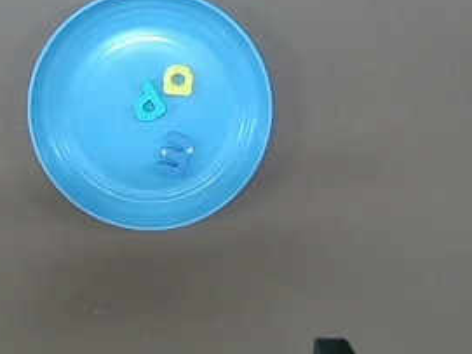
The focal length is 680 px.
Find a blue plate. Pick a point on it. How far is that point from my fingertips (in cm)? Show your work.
Where the fingertips would meet: pixel (116, 353), depth ≈ 16.4 cm
Blue plate: pixel (150, 100), depth ≈ 56.2 cm
Forward = object depth - fingertip depth = 56.2 - 16.4 = 39.8 cm
Right of the fingertips ≈ 0.4 cm
Down from the fingertips ≈ -6.1 cm
Total distance = √(forward² + right² + down²) = √(39.8² + 0.4² + (-6.1)²) = 40.3 cm
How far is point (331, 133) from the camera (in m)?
0.573
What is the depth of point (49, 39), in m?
0.567
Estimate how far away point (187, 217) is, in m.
0.557
